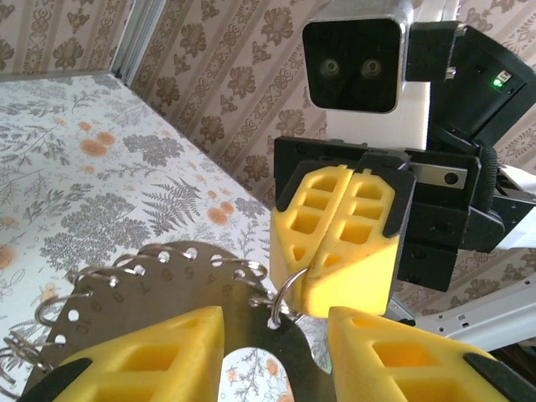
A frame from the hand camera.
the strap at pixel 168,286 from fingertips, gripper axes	left by 0.035 metres, up by 0.002 metres and forward by 0.013 metres
